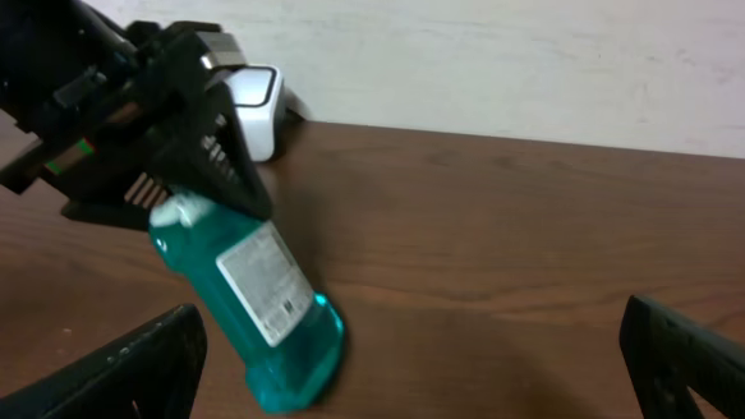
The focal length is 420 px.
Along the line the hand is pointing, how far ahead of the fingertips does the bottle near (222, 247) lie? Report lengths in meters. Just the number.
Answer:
0.099
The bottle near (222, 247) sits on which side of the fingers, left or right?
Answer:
left
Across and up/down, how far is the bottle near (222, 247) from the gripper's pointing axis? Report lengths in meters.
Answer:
left by 0.089 / down by 0.039
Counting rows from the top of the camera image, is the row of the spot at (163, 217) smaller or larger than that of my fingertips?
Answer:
smaller
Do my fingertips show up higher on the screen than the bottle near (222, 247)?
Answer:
no
